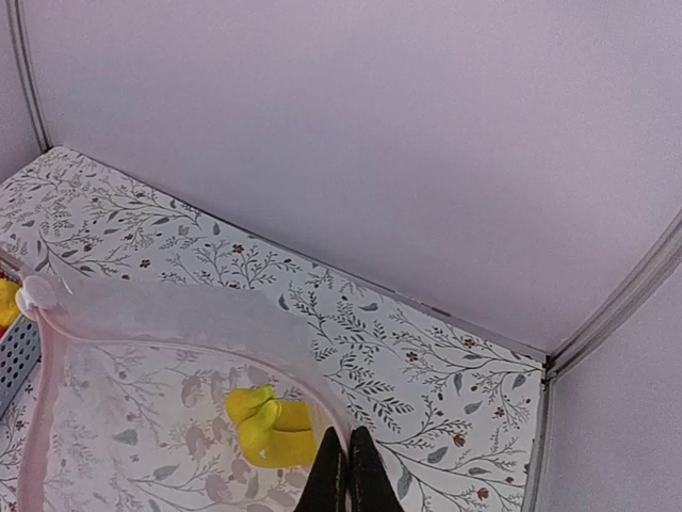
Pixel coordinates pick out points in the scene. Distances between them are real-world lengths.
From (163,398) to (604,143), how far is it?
55.5cm

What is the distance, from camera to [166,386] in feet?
1.22

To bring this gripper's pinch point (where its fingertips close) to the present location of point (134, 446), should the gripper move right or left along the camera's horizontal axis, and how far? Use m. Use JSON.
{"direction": "left", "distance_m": 0.229}

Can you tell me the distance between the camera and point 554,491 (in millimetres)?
335

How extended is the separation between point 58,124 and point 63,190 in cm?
21.3

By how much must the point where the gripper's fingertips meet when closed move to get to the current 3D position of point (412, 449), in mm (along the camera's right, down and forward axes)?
(79, 172, 276)

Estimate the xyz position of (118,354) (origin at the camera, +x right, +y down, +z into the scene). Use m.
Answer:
(-0.280, 0.126, 0.384)

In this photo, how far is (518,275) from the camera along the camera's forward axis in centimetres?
44.1

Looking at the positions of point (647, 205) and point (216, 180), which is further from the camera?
point (216, 180)

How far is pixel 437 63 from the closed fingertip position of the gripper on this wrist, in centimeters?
34.4

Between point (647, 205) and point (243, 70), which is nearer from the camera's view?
point (647, 205)

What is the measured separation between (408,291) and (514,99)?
0.31m

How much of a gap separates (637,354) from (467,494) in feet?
0.86

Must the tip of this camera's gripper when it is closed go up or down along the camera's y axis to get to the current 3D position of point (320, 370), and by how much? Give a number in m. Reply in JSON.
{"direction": "down", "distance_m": 0.089}

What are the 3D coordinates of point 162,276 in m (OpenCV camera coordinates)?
(-0.259, 0.033, 0.478)

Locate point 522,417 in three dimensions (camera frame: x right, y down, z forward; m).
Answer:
(0.240, 0.218, 0.409)

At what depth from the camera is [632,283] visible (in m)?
0.36

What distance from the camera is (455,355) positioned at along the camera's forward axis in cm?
46.6

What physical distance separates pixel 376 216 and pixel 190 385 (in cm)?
31.4

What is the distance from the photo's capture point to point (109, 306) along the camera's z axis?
42.1cm

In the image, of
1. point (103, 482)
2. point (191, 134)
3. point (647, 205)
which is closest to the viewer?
point (103, 482)

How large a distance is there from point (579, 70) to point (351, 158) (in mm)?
278

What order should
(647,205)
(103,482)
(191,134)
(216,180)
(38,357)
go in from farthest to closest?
(216,180) → (191,134) → (38,357) → (647,205) → (103,482)

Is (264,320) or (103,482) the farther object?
(264,320)

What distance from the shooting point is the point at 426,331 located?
19.26 inches

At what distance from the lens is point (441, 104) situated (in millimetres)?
346

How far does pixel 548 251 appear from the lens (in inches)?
15.78
